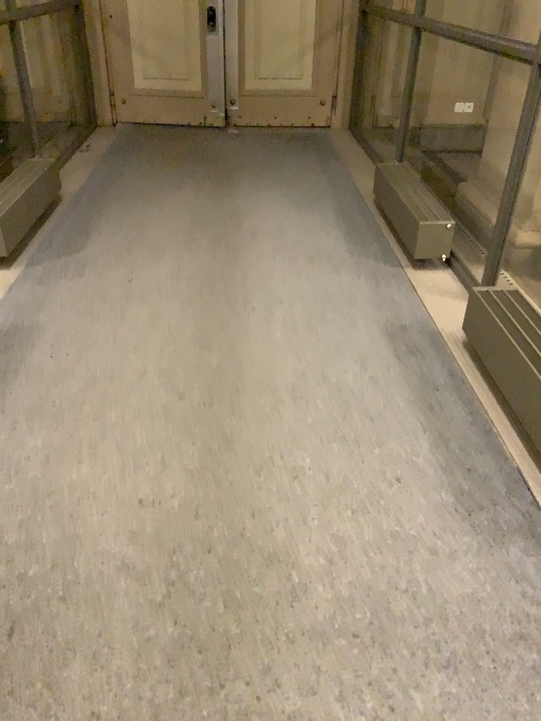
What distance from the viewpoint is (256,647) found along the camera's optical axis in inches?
58.0

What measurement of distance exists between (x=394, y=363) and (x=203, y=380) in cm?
82

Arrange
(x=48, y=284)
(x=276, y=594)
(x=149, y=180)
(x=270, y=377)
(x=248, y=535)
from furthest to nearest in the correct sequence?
1. (x=149, y=180)
2. (x=48, y=284)
3. (x=270, y=377)
4. (x=248, y=535)
5. (x=276, y=594)

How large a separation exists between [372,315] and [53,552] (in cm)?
181

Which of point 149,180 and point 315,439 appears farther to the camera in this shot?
point 149,180

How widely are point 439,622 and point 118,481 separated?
105 cm

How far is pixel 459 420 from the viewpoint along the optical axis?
2.25 metres

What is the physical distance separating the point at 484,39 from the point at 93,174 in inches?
118

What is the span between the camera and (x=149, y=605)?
5.12 feet

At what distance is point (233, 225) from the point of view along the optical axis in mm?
3912

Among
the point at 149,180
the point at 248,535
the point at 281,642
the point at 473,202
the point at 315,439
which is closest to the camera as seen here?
the point at 281,642

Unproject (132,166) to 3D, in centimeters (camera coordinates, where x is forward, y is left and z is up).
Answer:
(495, 113, 155)

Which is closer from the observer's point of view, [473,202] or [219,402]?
[219,402]

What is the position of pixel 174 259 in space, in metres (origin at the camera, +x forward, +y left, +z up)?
(3.43, 0.54, 0.54)

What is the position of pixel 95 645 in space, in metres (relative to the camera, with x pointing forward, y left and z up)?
(1.47, 0.43, -0.72)

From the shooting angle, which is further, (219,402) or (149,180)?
(149,180)

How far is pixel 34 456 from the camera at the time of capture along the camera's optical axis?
2.03 m

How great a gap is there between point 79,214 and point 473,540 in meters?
3.27

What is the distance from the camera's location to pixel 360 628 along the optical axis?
60.0 inches

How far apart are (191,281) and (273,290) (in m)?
0.44

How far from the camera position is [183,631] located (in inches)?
59.3

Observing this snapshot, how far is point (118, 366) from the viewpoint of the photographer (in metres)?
2.50

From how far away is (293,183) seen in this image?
473 cm
